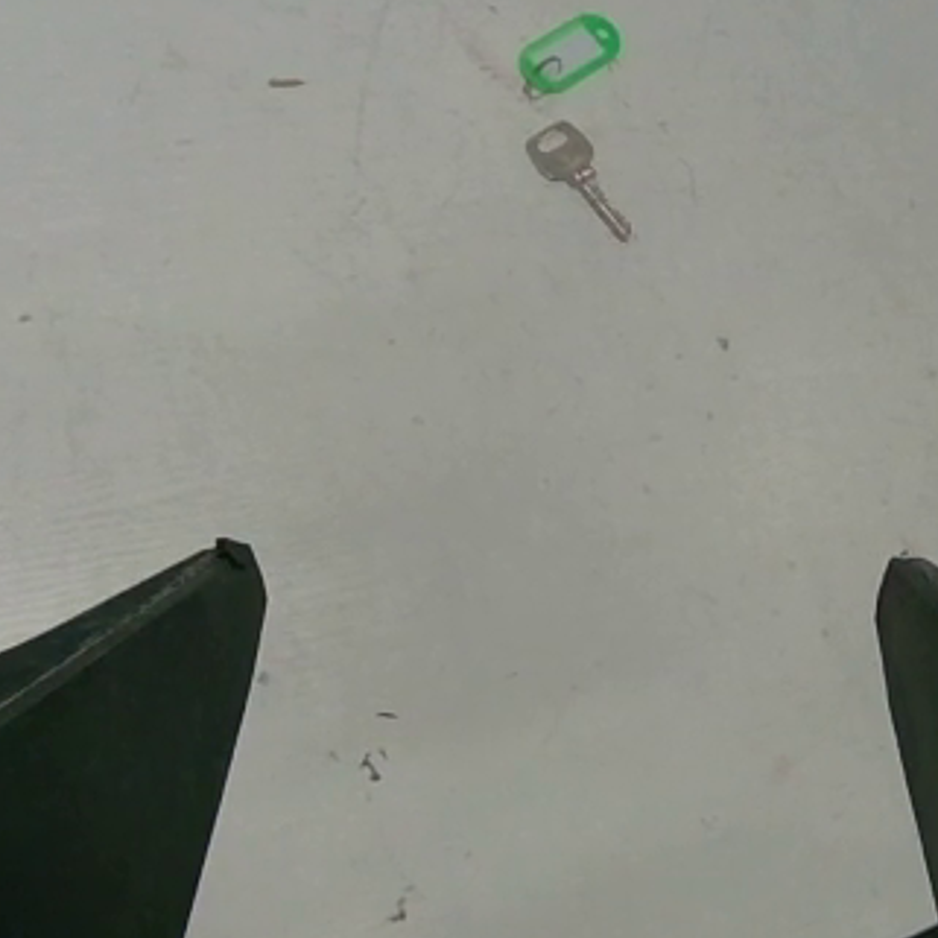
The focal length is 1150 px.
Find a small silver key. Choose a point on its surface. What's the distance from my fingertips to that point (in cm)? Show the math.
Where the fingertips would meet: pixel (563, 578), depth ≈ 14.9 cm
Small silver key: pixel (559, 153), depth ≈ 43.8 cm
Forward = object depth − fingertip depth = 43.8 − 14.9 = 28.9 cm
Right of the fingertips ≈ -1.1 cm
Down from the fingertips ≈ -12.8 cm
Distance = √(forward² + right² + down²) = √(28.9² + (-1.1)² + (-12.8)²) = 31.6 cm
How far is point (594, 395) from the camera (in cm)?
41.4
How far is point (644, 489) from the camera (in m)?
0.410
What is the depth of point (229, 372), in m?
0.372
